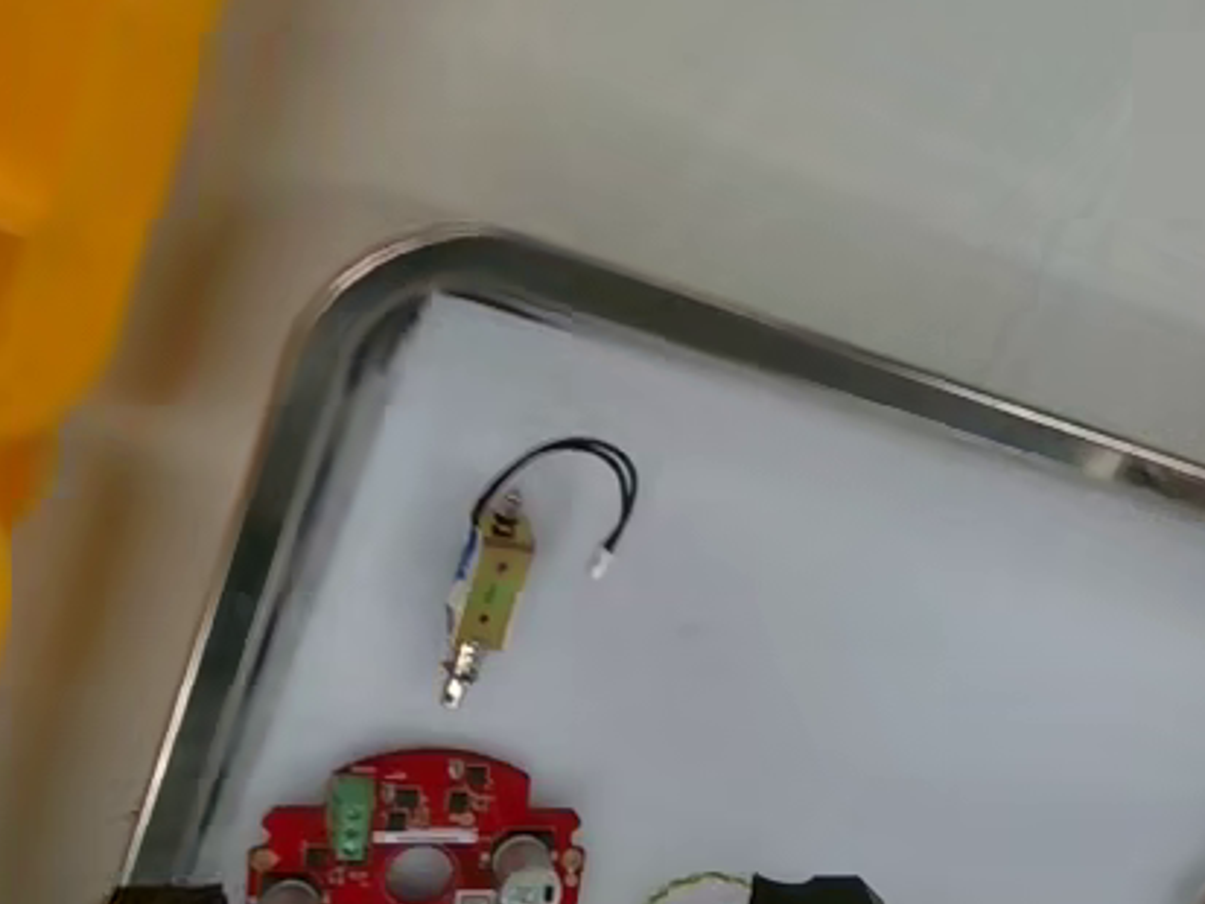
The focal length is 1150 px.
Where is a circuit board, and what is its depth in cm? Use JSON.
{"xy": [407, 902], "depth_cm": 31.1}
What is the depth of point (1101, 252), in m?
0.291
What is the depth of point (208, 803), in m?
0.295
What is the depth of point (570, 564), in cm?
29.2
